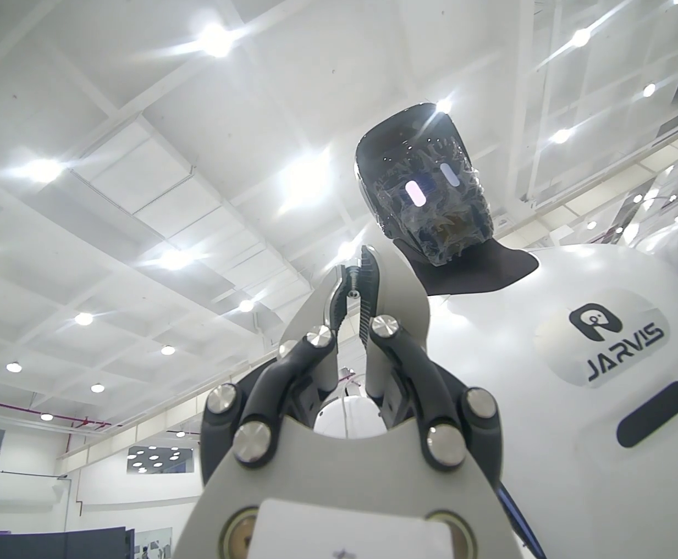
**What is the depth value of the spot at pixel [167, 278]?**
4012 millimetres

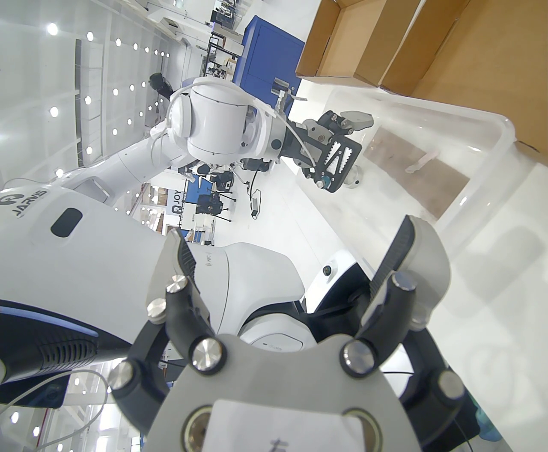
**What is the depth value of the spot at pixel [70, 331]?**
239 millimetres

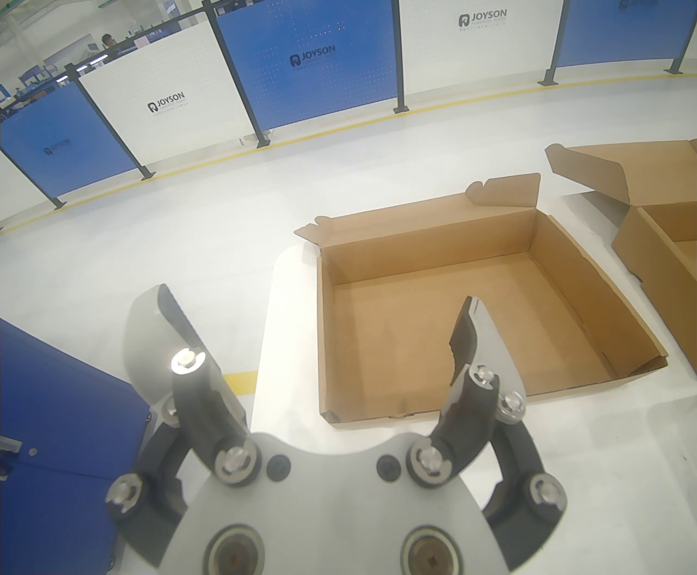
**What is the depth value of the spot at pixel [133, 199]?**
2630 millimetres

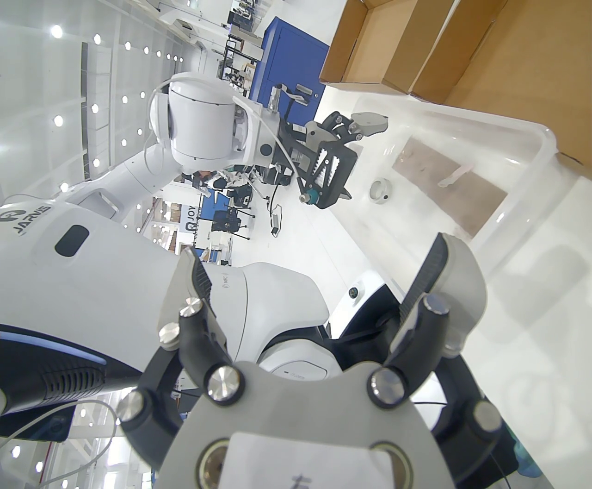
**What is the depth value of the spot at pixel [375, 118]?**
294 millimetres

